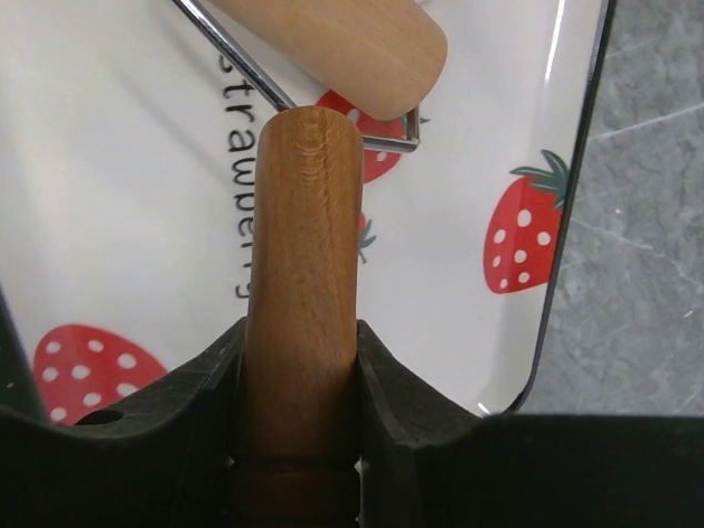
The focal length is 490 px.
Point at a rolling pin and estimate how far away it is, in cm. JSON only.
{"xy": [285, 472], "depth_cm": 9.3}
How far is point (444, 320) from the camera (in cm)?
27.2
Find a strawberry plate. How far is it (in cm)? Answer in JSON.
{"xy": [95, 123], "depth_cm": 17.9}
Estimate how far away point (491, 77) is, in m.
0.217
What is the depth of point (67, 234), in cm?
19.2
